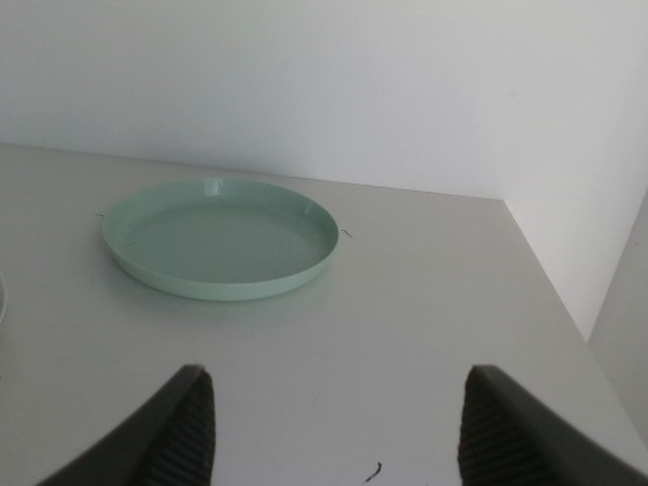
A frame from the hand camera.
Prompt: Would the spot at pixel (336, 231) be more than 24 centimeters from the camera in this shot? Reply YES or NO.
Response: YES

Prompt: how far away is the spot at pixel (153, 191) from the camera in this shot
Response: about 52.8 centimeters

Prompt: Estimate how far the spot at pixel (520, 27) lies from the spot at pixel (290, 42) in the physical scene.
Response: about 21.3 centimeters

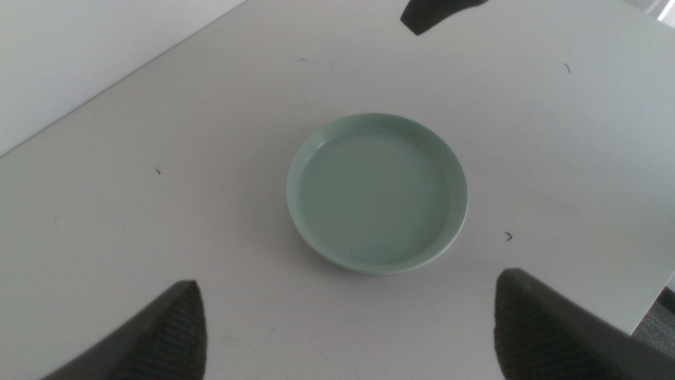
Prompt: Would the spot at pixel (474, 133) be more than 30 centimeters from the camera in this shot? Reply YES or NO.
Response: YES

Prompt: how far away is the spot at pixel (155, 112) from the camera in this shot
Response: about 61.0 centimeters

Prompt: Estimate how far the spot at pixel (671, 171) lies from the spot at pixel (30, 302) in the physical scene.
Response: about 68.0 centimeters

